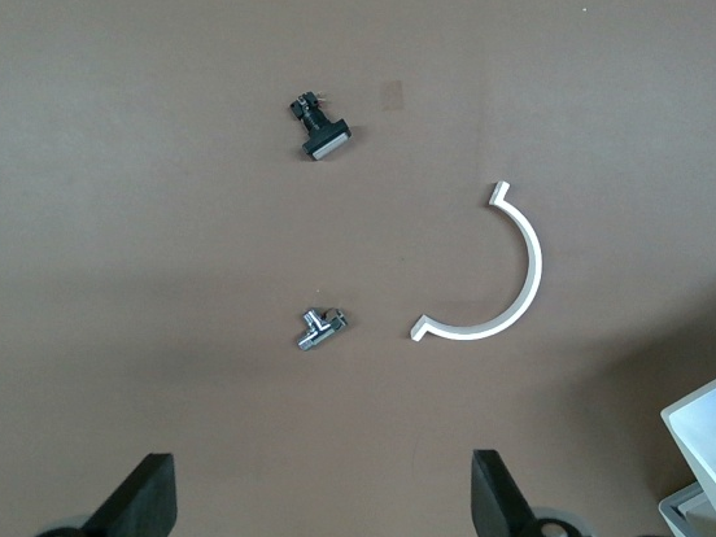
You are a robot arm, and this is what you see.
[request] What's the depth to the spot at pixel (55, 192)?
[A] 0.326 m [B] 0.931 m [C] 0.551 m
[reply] [C] 0.551 m
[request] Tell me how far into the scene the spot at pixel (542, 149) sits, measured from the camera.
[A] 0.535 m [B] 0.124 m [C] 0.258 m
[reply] [A] 0.535 m
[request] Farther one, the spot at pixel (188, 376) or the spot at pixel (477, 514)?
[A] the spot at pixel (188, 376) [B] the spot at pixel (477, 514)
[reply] [A] the spot at pixel (188, 376)
